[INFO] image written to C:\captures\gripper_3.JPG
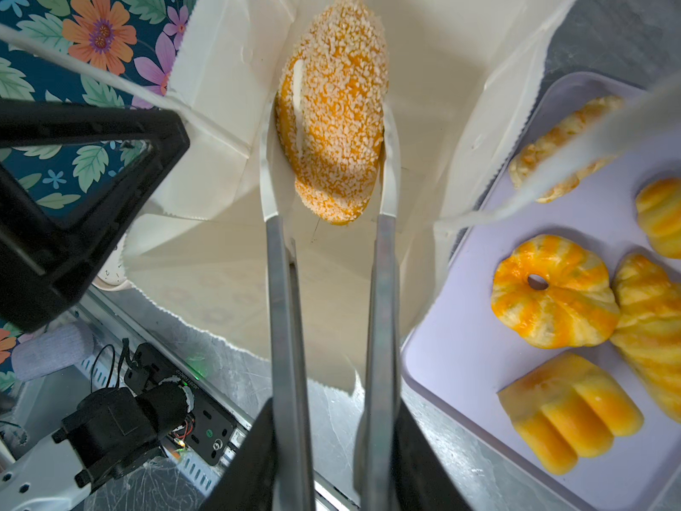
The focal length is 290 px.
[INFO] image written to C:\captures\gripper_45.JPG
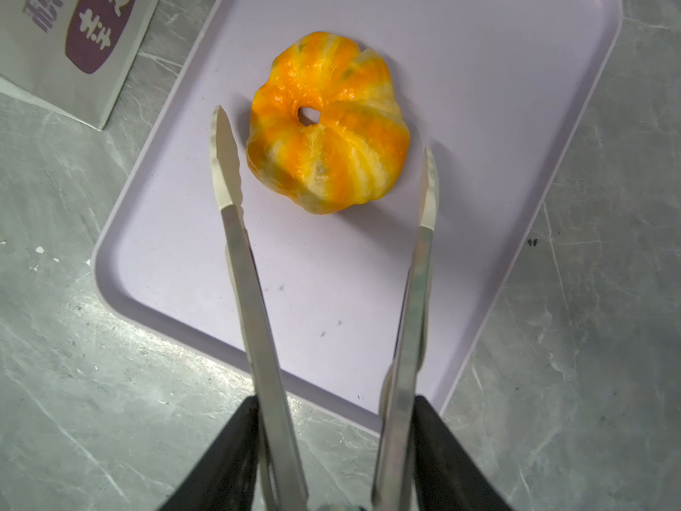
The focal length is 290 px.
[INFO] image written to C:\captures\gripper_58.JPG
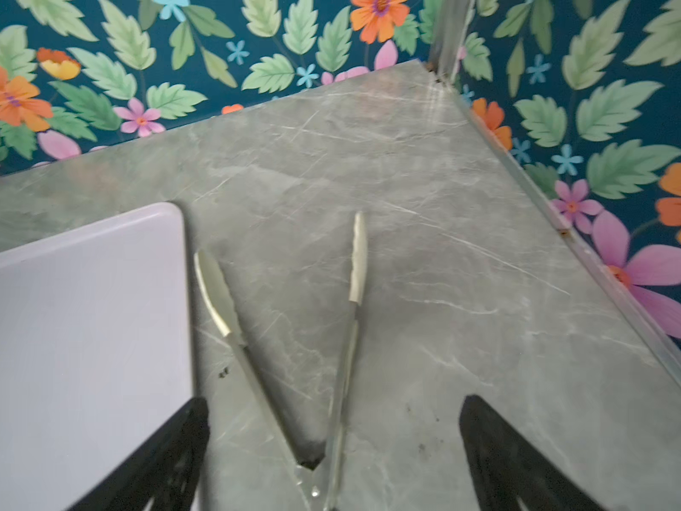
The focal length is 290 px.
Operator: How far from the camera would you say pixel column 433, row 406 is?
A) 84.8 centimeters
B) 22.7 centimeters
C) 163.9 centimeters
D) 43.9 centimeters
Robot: B) 22.7 centimeters
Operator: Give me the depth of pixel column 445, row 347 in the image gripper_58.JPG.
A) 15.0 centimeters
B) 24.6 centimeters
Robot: B) 24.6 centimeters
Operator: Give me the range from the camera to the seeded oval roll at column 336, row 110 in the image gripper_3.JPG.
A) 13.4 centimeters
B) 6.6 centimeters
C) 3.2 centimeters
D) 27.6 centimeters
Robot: A) 13.4 centimeters
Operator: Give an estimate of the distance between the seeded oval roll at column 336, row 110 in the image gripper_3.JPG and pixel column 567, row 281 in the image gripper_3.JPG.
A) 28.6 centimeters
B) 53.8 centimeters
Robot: A) 28.6 centimeters
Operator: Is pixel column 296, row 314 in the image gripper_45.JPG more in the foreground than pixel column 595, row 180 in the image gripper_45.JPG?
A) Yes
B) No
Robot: A) Yes
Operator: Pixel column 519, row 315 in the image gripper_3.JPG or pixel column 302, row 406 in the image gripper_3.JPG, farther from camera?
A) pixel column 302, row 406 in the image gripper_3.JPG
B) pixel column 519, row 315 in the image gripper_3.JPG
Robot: B) pixel column 519, row 315 in the image gripper_3.JPG
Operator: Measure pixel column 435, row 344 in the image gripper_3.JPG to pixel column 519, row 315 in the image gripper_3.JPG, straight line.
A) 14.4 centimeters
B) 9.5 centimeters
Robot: B) 9.5 centimeters
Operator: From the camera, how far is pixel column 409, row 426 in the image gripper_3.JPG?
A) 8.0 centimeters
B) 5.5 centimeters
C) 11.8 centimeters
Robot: A) 8.0 centimeters
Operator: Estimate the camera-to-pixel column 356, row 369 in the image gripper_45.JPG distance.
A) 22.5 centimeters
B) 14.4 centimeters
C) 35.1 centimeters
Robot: A) 22.5 centimeters
